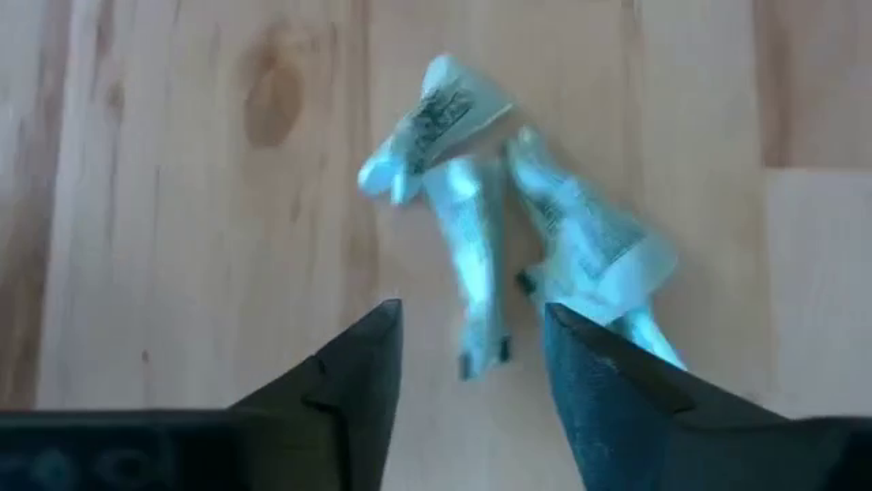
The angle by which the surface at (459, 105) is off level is 18°.
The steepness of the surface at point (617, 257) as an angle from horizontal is 14°.
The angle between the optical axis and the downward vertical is 7°.
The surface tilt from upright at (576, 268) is 55°.
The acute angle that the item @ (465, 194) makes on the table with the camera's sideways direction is 87°.
